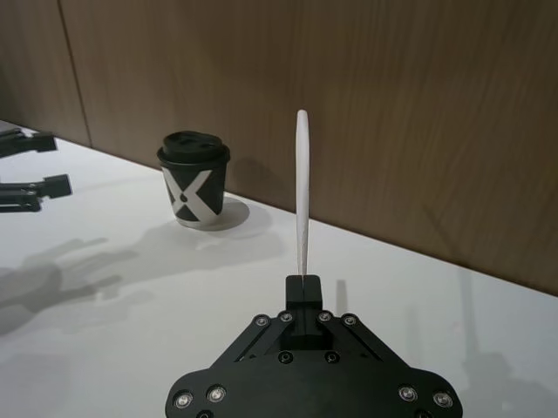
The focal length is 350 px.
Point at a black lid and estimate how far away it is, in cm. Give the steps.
Position in the image: (185, 147)
Edge pixels: (163, 147), (226, 147)
Size in the image = 226 - 163 = 63 px
Actual size: about 7.4 cm
Distance = focal length * actual size / size in the image = 350 * 7.4 / 63 = 41.1 cm
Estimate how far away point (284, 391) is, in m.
0.104
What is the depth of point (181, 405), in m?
0.103
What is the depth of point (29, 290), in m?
0.335
